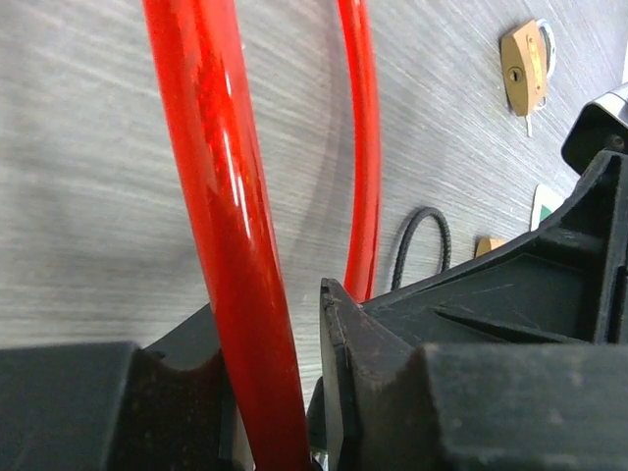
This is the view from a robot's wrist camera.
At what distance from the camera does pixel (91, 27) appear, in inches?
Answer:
About 5.2 in
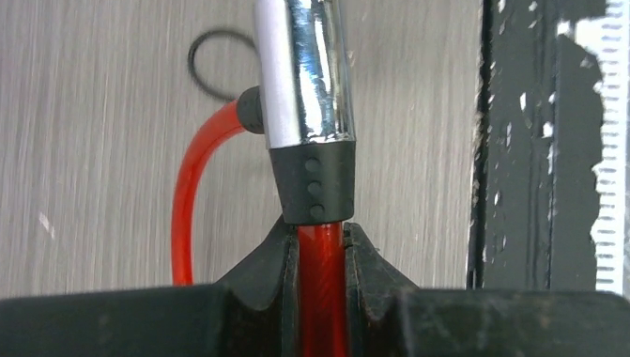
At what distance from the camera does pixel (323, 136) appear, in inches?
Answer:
About 4.2 in
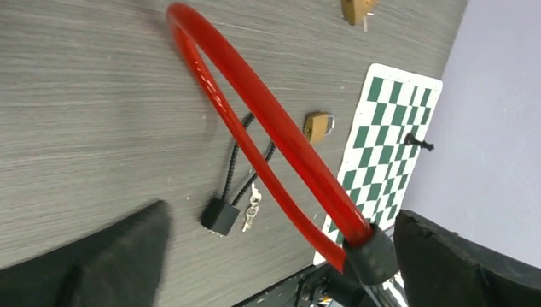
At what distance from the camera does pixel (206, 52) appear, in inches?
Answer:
About 7.2 in
